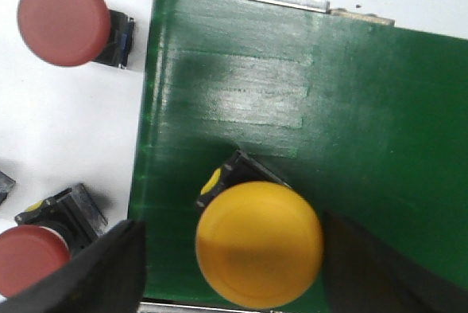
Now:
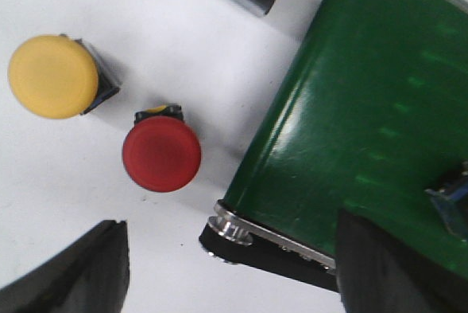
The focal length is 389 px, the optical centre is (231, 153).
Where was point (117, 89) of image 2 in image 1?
[4, 194]
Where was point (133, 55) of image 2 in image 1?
[17, 148]
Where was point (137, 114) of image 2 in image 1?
[16, 217]
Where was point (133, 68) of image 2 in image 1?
[20, 160]
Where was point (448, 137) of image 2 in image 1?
[333, 145]
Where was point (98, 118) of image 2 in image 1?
[7, 218]
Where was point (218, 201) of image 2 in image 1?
hidden
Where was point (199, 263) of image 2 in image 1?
out of view
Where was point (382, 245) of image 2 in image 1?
on the gripper
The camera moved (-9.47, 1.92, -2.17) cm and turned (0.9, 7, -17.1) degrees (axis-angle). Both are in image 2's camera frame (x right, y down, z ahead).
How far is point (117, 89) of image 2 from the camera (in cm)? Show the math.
Same point in image 1: (4, 194)
Lens distortion: small
With the camera's turn undone = (4, 194) rotated by (-0.9, -7, 17.1) degrees = (-68, 122)
Parallax in x = -68 - 117 = -185 px
Pixels from centre = -68 - 231 = -299 px
Depth = (focal length * move right - pixels from centre * move ahead) / parallax = (389 * (-9.47) - (-299) * (-2.17)) / (-185) = (-3683.83 - 648.83) / (-185) = -4332.66 / (-185) = 23.4 cm
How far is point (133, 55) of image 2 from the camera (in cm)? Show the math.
Same point in image 1: (17, 148)
Lens distortion: small
With the camera's turn undone = (17, 148) rotated by (-0.9, -7, 17.1) degrees = (-37, 79)
Parallax in x = -37 - 133 = -170 px
Pixels from centre = -37 - 231 = -268 px
Depth = (focal length * move right - pixels from centre * move ahead) / parallax = (389 * (-9.47) - (-268) * (-2.17)) / (-170) = (-3683.83 - 581.56) / (-170) = -4265.39 / (-170) = 25.1 cm
